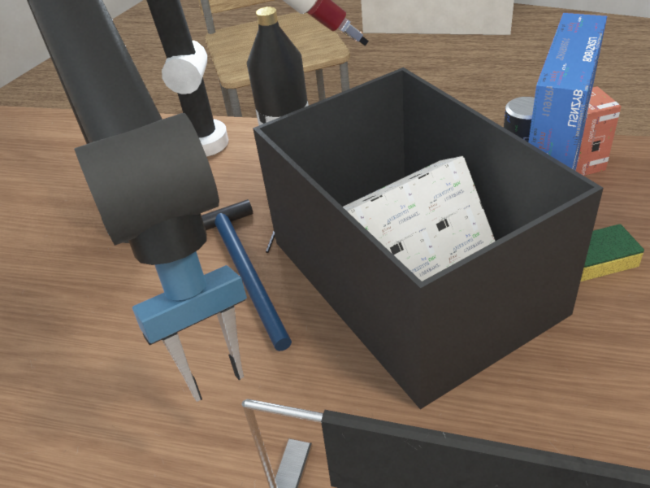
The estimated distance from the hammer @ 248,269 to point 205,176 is 430 millimeters.
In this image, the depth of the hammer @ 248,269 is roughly 971 millimeters.
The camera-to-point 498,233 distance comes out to 939 millimeters.
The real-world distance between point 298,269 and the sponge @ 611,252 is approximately 456 millimeters.
